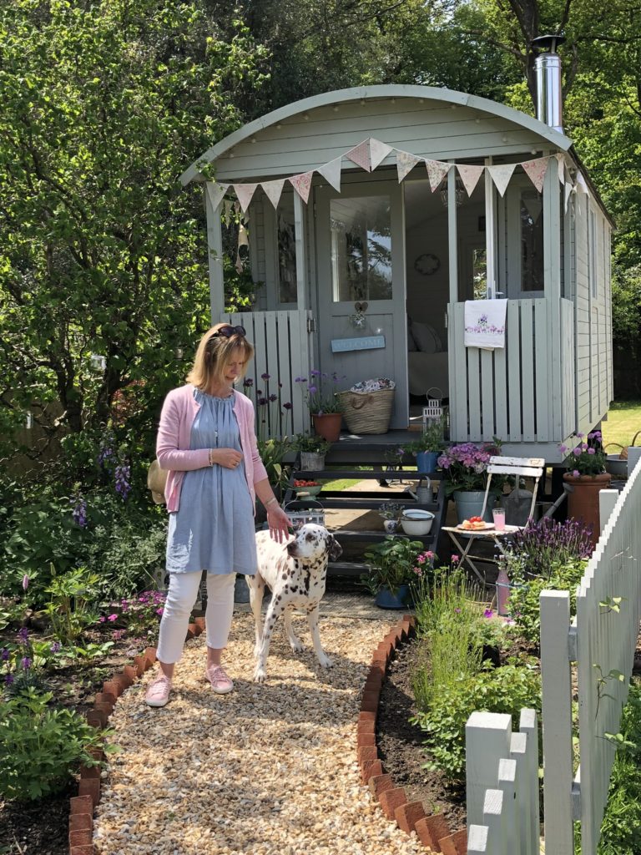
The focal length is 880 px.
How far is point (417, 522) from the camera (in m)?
6.691
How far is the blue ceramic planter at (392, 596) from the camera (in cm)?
604.7
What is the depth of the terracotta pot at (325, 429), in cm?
802.3
